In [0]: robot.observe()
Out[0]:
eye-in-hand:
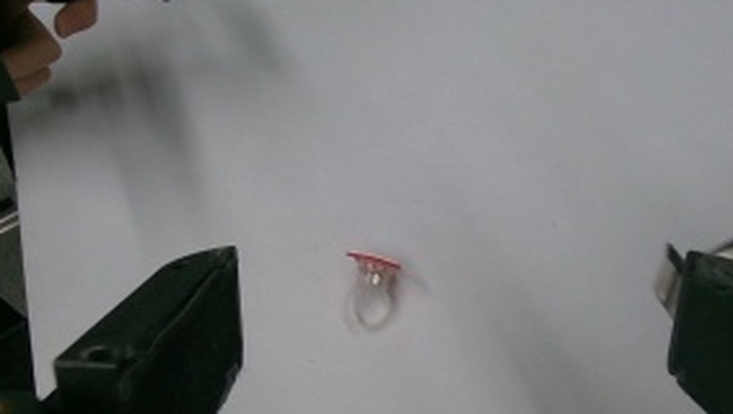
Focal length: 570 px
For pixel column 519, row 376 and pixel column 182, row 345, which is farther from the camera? Pixel column 519, row 376
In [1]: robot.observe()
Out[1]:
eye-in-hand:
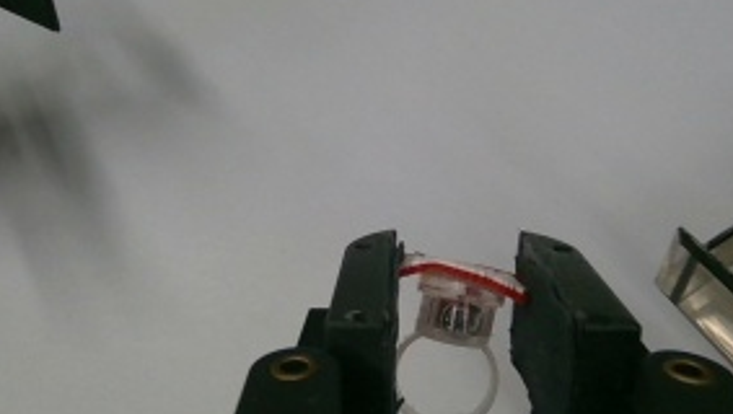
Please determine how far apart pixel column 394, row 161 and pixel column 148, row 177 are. Roughly 132mm
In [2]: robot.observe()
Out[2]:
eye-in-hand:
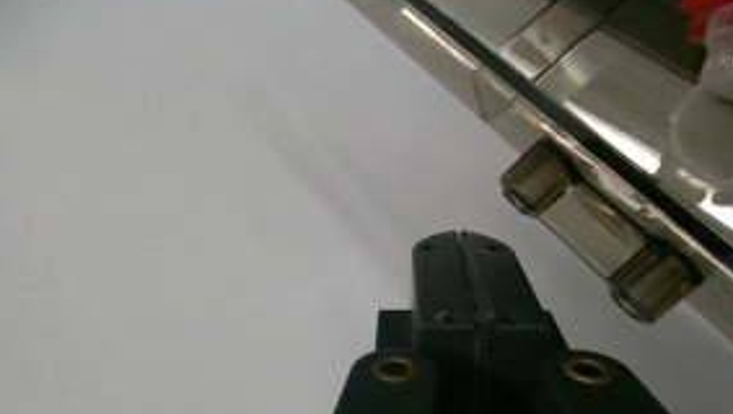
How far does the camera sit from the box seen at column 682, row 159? Roughly 168mm
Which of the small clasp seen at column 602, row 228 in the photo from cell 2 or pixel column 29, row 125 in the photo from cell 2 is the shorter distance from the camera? The small clasp seen at column 602, row 228 in the photo from cell 2
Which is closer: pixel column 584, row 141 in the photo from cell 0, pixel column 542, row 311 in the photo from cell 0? Pixel column 542, row 311 in the photo from cell 0
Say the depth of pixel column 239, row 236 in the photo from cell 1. Roughly 268mm
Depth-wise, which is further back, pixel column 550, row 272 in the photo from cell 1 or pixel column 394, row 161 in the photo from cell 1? Pixel column 394, row 161 in the photo from cell 1
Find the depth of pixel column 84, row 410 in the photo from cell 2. Roughly 198mm
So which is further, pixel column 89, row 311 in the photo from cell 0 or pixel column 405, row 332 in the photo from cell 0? Pixel column 89, row 311 in the photo from cell 0
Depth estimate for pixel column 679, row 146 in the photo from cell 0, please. Roughly 258mm
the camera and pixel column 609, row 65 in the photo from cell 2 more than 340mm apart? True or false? False
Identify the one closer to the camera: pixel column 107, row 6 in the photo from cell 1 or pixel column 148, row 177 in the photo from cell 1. Pixel column 148, row 177 in the photo from cell 1
